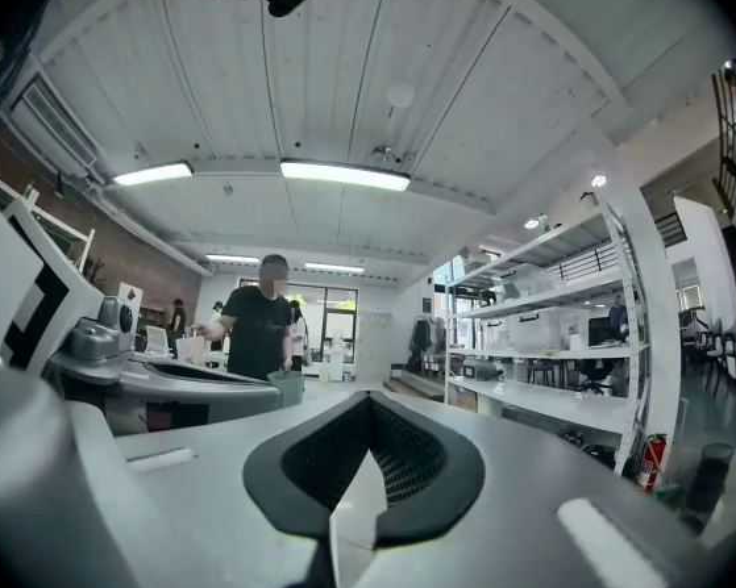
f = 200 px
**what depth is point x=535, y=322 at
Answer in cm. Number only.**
112.6

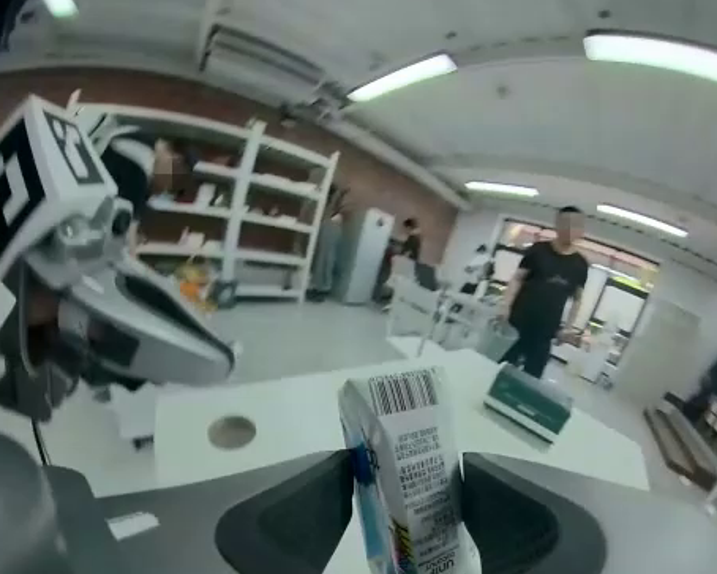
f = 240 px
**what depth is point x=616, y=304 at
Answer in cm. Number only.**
270.8

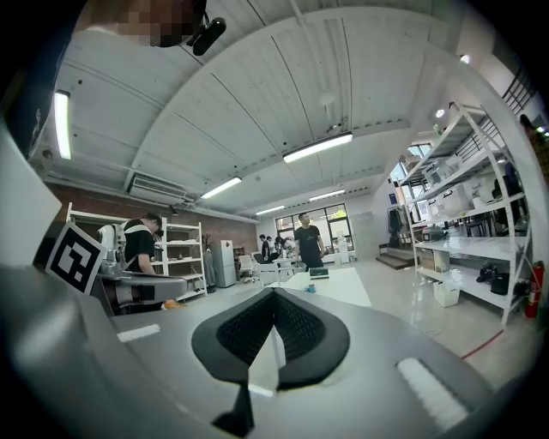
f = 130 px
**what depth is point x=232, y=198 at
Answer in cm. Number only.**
406.9

